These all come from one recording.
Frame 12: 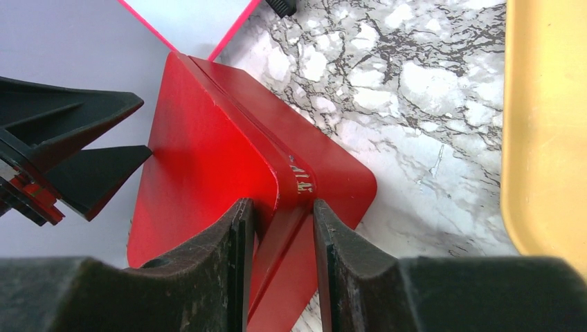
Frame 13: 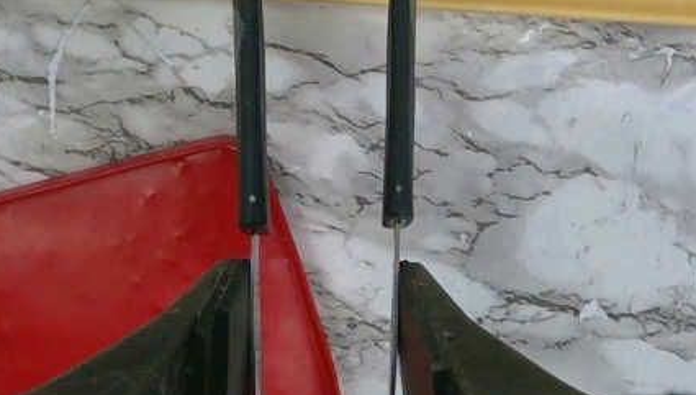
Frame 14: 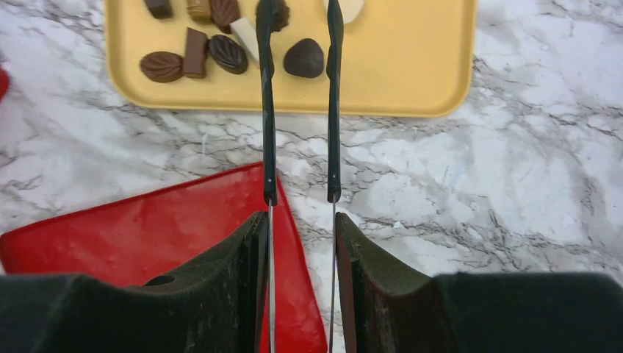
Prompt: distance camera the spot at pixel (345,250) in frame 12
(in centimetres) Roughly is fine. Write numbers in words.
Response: Eight centimetres.

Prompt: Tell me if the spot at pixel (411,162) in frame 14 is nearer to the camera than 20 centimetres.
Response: No.

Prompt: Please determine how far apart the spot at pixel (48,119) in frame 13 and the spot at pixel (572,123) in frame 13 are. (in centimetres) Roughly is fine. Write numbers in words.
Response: Sixteen centimetres.

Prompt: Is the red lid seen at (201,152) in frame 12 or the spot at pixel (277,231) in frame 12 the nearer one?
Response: The spot at pixel (277,231) in frame 12.

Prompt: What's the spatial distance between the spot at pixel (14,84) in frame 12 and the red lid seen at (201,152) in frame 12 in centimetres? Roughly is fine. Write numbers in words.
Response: Twelve centimetres.

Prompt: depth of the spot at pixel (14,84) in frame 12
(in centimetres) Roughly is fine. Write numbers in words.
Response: Eighteen centimetres.

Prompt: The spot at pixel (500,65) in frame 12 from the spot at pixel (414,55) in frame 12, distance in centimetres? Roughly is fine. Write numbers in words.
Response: Four centimetres.

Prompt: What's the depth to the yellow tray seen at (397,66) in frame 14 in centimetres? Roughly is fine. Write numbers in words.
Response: Twenty-eight centimetres.

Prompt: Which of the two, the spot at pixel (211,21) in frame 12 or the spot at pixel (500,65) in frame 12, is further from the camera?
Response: The spot at pixel (211,21) in frame 12.

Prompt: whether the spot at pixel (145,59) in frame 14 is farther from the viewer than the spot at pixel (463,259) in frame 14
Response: No.

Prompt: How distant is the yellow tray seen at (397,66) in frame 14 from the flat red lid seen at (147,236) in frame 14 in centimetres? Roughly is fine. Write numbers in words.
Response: Twenty-seven centimetres.

